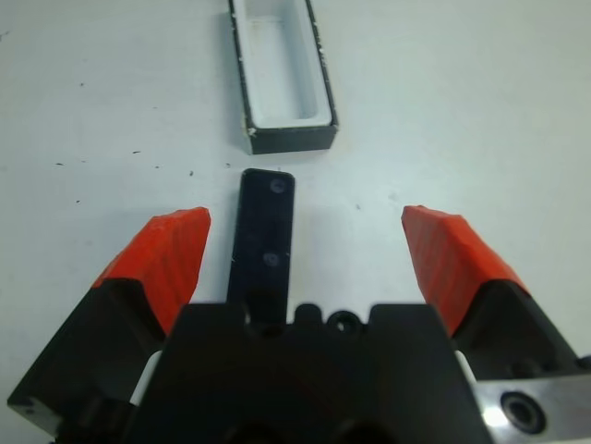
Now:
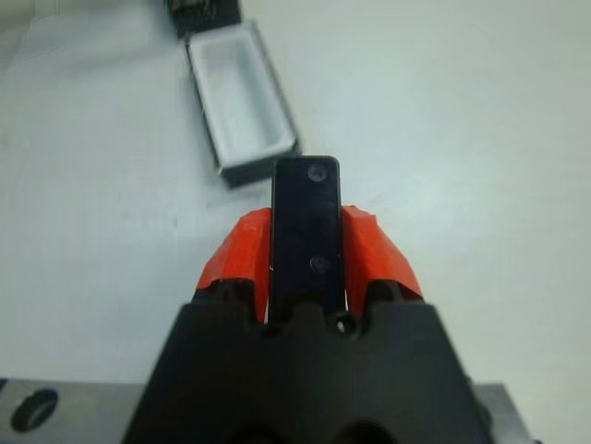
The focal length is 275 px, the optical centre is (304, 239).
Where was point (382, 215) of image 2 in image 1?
[393, 211]
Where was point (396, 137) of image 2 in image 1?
[421, 138]
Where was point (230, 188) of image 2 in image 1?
[253, 151]
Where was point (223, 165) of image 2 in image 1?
[255, 126]
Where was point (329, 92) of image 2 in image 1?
[366, 75]
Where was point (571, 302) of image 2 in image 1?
hidden
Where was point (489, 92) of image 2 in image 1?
[511, 116]
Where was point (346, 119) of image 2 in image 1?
[378, 108]
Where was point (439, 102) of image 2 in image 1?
[465, 113]
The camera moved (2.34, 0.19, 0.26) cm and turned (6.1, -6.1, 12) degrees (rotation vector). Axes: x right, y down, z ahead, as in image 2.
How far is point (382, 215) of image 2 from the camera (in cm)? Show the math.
In image 1: (393, 211)
Lens distortion: small
With the camera's turn undone = (393, 211) rotated by (-6.1, 6.1, -12) degrees = (420, 218)
Shift in x = 420 - 382 = 38 px
Pixels from centre = 420 - 304 = 116 px
Depth = (focal length * move right - pixels from centre * move ahead) / shift = (275 * 2.34 - 116 * 0.26) / 38 = (643.5 - 30.16) / 38 = 613.34 / 38 = 16.1 cm
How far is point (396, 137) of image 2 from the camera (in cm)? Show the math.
In image 1: (421, 138)
Lens distortion: small
With the camera's turn undone = (421, 138) rotated by (-6.1, 6.1, -12) degrees = (431, 141)
Shift in x = 431 - 396 = 35 px
Pixels from centre = 431 - 304 = 127 px
Depth = (focal length * move right - pixels from centre * move ahead) / shift = (275 * 2.34 - 127 * 0.26) / 35 = (643.5 - 33.02) / 35 = 610.48 / 35 = 17.4 cm
